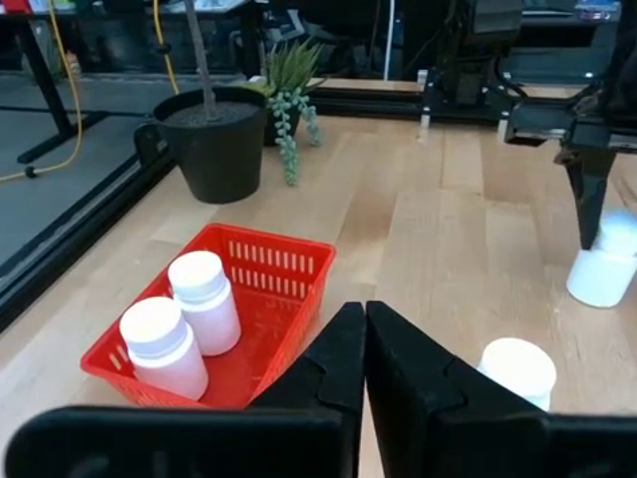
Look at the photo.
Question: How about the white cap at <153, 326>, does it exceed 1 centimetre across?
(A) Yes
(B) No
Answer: (A) Yes

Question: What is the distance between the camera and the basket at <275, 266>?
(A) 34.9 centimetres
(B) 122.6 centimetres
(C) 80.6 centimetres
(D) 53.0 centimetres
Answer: (A) 34.9 centimetres

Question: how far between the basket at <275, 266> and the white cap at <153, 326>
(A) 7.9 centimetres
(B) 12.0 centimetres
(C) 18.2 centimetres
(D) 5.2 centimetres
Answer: (B) 12.0 centimetres

